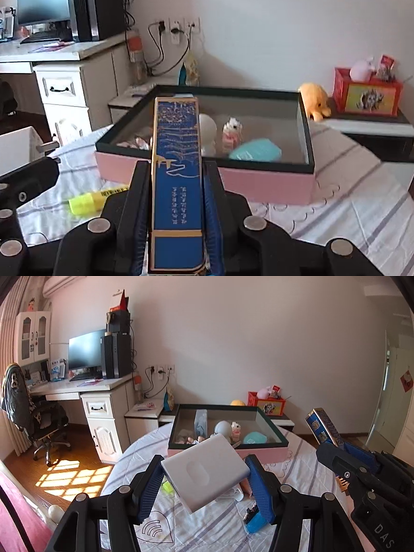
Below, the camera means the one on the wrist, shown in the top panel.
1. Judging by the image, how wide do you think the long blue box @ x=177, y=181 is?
The long blue box @ x=177, y=181 measures 18 mm across.
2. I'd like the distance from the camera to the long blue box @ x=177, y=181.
Seen from the camera, the long blue box @ x=177, y=181 lies at a depth of 104 mm.
